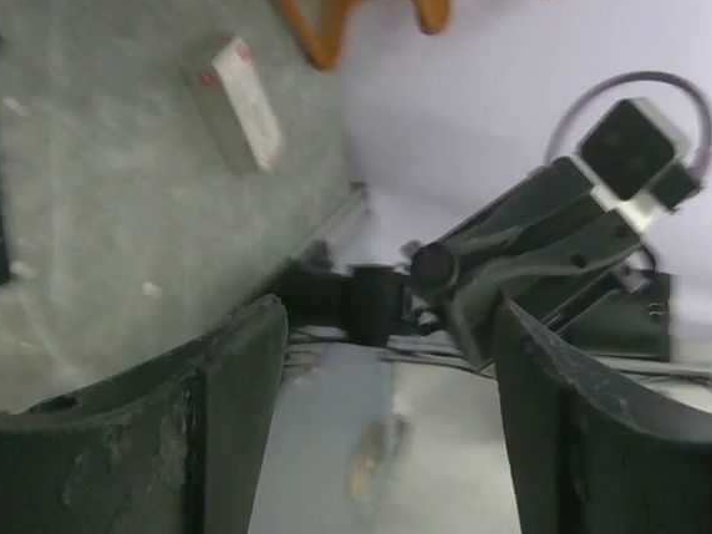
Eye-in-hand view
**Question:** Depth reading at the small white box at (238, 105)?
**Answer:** about 0.465 m

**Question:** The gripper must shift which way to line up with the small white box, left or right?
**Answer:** left

